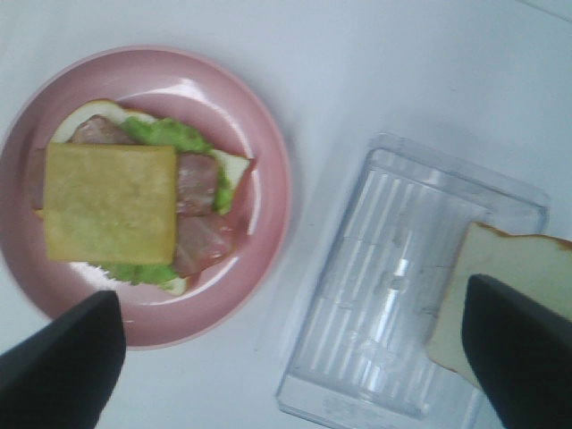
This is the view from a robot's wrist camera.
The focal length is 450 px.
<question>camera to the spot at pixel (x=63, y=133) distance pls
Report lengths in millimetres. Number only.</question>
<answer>313</answer>
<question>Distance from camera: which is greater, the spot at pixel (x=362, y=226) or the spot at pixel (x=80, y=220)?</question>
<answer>spot at pixel (x=362, y=226)</answer>
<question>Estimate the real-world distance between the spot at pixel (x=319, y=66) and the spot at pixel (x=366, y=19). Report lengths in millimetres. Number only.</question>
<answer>53</answer>
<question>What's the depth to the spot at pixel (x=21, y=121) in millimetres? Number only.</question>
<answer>306</answer>
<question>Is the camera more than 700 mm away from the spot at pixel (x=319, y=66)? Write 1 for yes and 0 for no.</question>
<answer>0</answer>
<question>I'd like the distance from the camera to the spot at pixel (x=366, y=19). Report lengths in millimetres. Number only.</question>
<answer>351</answer>
